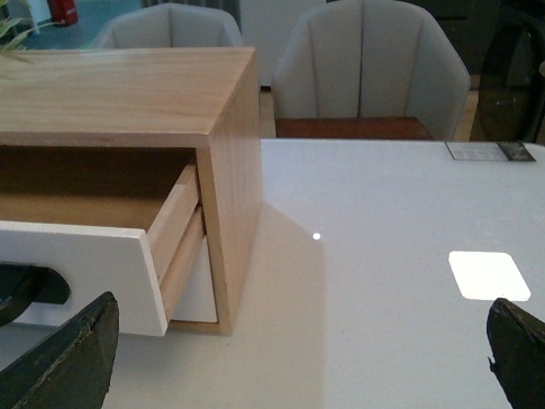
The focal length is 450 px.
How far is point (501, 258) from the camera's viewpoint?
55.3 cm

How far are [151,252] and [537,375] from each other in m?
0.21

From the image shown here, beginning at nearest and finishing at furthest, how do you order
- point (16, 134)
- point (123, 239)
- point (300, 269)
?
point (123, 239) → point (16, 134) → point (300, 269)

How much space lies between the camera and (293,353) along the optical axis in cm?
43.1

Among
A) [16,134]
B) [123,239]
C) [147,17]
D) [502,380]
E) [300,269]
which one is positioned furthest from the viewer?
[147,17]

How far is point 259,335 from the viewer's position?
448 millimetres

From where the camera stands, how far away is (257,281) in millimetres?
519

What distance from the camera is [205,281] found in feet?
1.32

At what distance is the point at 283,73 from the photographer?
117.3 cm

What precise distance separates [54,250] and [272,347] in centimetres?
25.0

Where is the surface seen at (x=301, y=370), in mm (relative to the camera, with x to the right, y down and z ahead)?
(27, 155, 415)

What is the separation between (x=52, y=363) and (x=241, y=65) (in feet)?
1.46

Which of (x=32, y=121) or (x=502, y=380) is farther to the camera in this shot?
(x=32, y=121)

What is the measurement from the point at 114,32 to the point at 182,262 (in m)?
1.13

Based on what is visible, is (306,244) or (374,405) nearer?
(374,405)

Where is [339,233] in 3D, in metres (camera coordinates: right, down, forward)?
(0.090, 0.039, 0.602)

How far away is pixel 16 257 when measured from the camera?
261mm

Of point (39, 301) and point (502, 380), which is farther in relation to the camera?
point (39, 301)

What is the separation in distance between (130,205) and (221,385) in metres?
0.18

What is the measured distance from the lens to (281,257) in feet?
1.83

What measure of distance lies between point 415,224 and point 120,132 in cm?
43.1

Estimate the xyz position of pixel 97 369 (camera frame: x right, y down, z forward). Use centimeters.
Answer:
(-3.4, 3.2, 8.6)

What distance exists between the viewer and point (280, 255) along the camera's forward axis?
562mm
